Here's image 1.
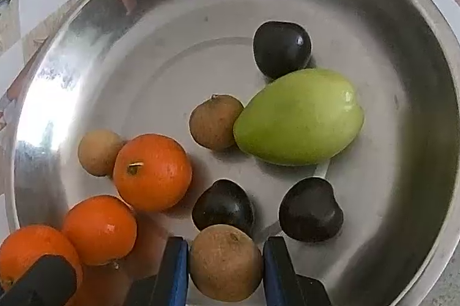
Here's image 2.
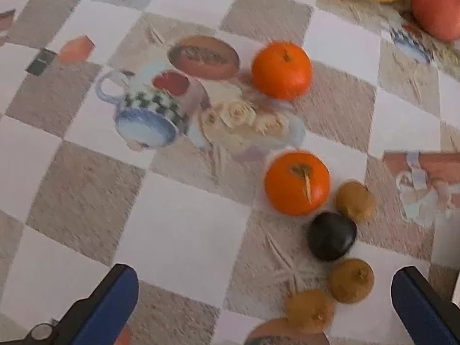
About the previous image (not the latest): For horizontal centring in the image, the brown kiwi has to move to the right.
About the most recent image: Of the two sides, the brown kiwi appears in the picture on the right.
